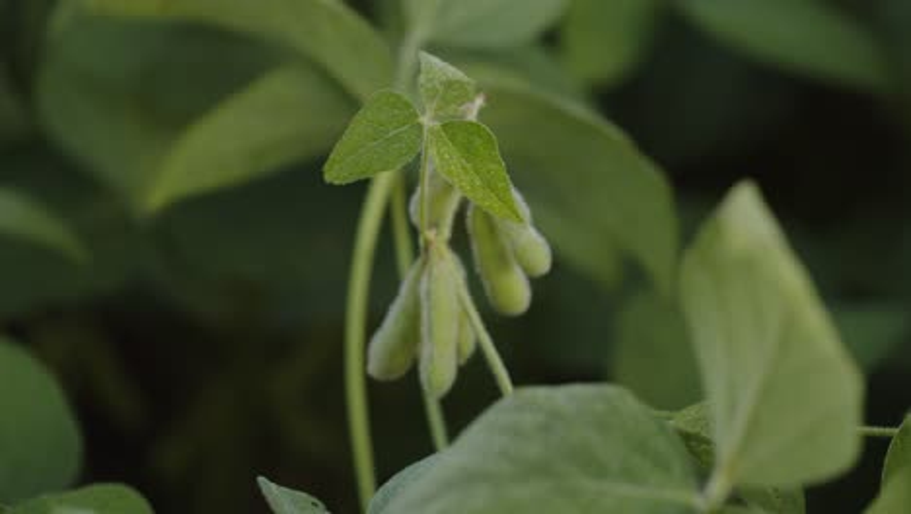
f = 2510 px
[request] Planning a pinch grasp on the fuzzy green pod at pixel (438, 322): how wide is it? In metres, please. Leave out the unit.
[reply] 0.01
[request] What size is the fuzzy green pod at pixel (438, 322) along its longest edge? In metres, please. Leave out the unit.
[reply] 0.04
